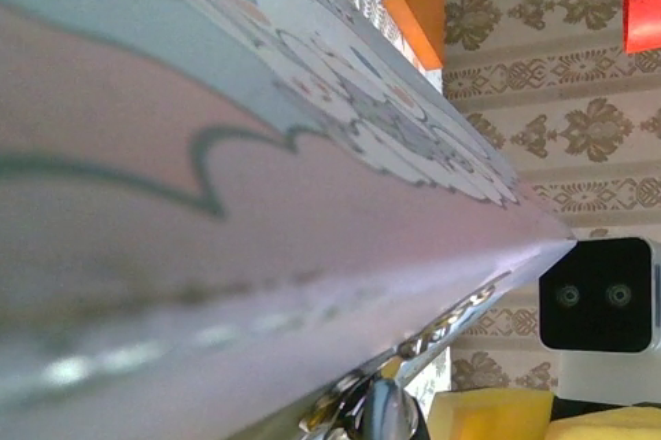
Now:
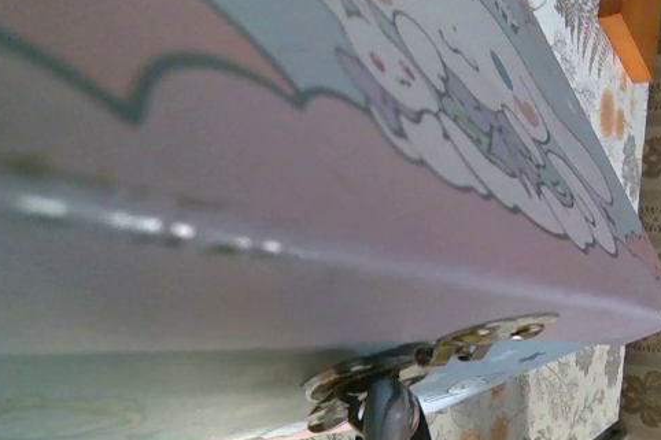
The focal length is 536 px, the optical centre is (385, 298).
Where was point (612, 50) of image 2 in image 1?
[399, 33]
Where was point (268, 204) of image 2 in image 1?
moved
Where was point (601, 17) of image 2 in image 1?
out of view
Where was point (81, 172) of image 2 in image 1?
moved
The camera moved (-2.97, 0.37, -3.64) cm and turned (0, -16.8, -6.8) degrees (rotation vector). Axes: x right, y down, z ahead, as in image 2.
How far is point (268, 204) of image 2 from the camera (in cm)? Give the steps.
In image 1: it moved, so can't triangulate
Estimated depth ≈ 4.9 cm
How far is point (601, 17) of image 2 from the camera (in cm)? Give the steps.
In image 1: out of view, so can't triangulate
Estimated depth ≈ 42.4 cm
